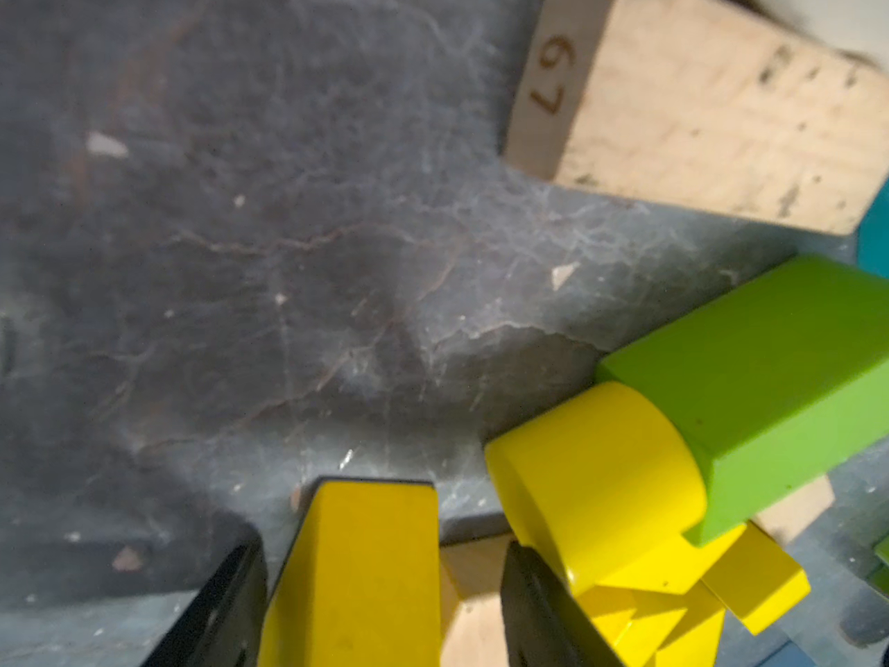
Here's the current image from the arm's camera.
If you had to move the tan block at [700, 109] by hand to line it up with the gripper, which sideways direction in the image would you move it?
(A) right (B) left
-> (B) left
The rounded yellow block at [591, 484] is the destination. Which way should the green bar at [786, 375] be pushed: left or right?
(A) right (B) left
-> (B) left
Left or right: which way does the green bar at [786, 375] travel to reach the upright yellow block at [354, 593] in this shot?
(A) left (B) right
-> (A) left
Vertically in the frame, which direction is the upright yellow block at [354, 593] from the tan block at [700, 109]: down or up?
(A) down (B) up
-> (A) down
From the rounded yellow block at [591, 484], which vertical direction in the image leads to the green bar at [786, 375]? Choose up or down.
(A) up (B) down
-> (A) up
